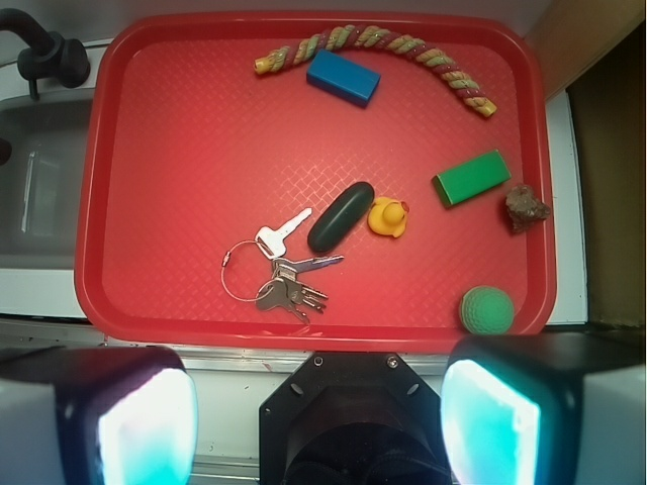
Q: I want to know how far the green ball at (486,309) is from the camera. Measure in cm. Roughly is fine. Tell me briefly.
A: Looks like 26 centimeters.
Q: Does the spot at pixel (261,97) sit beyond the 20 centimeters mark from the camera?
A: Yes.
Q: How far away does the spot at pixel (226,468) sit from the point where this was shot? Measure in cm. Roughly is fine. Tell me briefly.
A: 28 centimeters, roughly.
